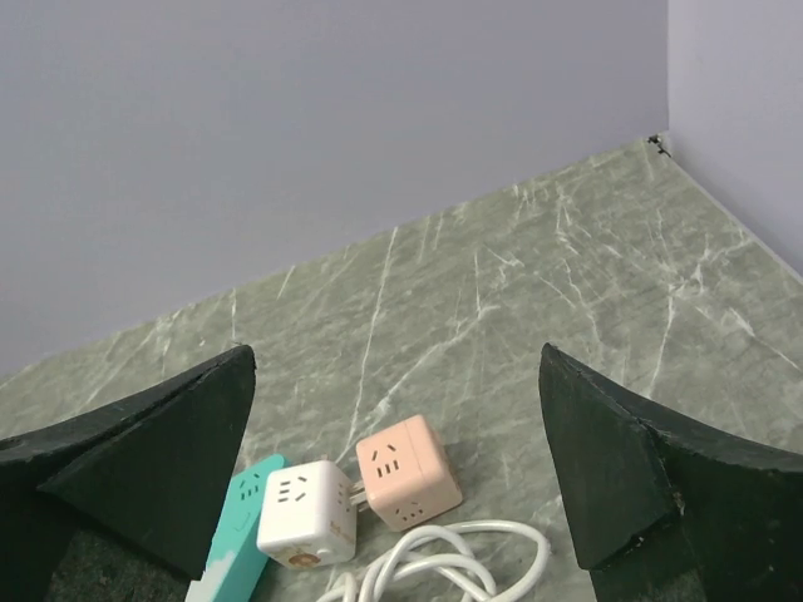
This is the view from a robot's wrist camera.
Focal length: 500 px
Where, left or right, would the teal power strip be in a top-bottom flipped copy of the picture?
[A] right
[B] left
B
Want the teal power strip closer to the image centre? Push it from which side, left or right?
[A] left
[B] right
A
